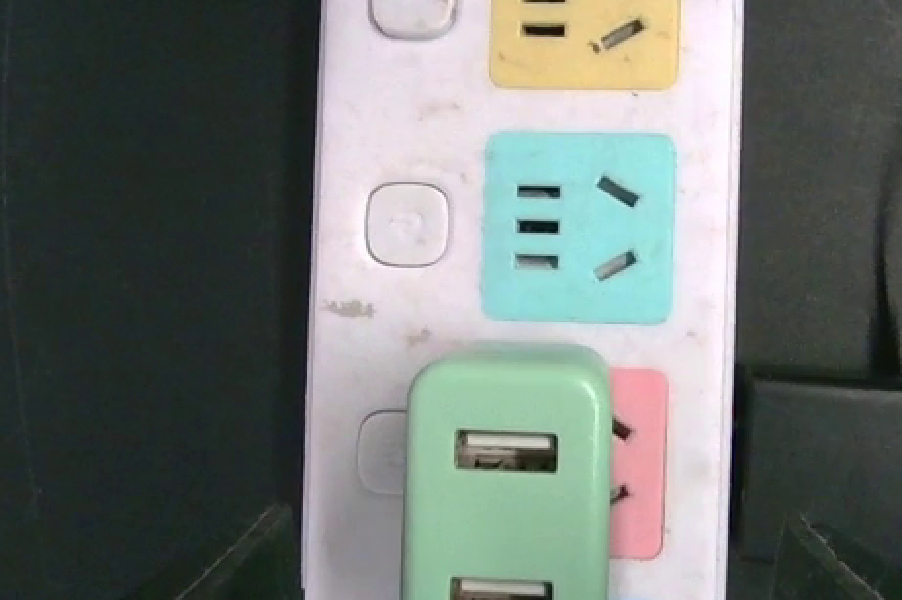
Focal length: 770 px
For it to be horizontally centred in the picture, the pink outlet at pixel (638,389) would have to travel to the left.
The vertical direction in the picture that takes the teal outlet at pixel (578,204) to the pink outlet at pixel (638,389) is down.
